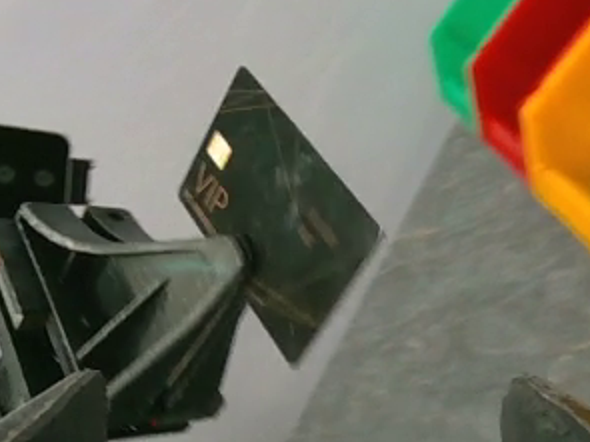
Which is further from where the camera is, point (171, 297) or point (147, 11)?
point (147, 11)

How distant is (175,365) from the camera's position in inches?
10.52

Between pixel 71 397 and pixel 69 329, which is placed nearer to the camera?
pixel 71 397

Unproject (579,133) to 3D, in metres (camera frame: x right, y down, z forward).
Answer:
(0.188, -0.058, 0.520)

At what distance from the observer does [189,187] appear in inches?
10.79

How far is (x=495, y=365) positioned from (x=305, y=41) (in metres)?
0.398

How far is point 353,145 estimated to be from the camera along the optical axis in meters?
0.819

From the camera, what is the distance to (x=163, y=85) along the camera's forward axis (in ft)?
2.476

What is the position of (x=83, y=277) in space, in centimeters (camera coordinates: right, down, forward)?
(-8.1, 2.2, 30.0)

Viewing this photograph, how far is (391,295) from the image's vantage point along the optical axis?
0.720 m

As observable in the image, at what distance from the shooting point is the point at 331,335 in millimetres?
785

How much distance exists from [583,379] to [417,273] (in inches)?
9.91

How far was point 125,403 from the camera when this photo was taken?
27.0cm

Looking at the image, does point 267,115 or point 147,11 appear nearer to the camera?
point 267,115

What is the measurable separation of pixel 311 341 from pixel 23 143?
0.621 ft

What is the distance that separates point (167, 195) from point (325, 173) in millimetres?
552

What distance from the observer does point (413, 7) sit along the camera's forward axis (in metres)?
0.830
